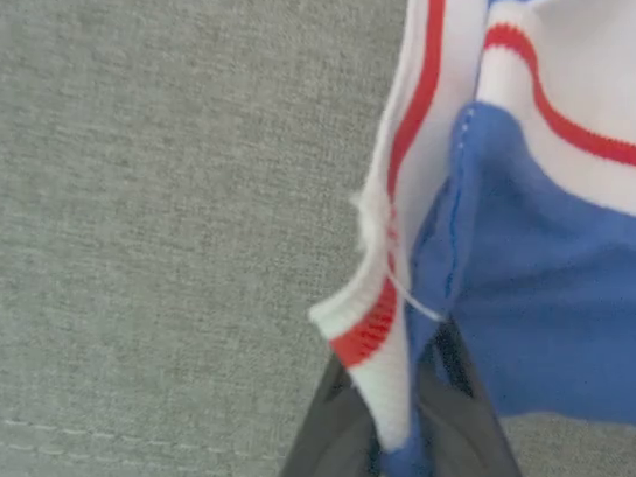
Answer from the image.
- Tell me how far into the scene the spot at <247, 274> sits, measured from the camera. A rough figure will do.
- about 13 cm
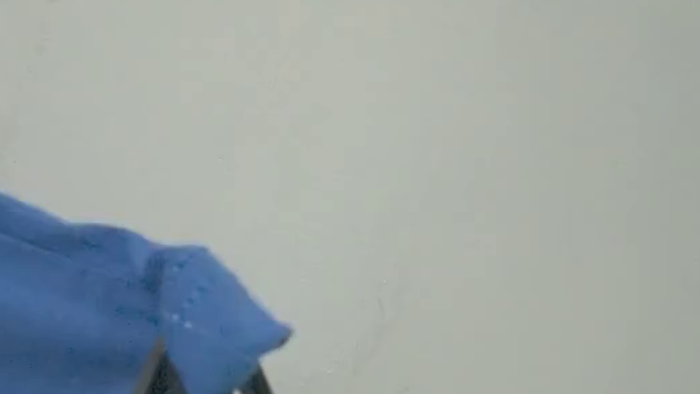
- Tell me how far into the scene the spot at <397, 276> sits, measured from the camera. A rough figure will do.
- about 37 cm
